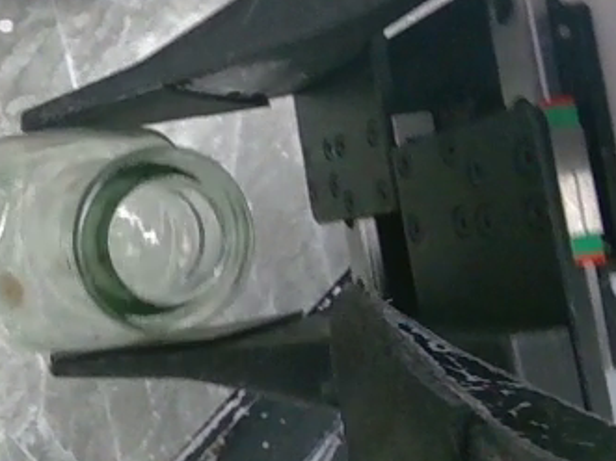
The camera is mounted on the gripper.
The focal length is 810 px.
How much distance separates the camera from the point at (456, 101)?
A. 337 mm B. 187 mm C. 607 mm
B. 187 mm
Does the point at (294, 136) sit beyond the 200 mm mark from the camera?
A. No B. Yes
B. Yes
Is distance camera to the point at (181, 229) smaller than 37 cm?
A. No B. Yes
B. Yes
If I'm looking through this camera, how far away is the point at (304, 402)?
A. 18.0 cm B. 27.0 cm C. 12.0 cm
A. 18.0 cm
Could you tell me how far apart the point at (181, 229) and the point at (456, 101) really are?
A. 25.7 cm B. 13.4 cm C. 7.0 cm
C. 7.0 cm
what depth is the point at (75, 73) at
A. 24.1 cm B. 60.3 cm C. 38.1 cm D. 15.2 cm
C. 38.1 cm
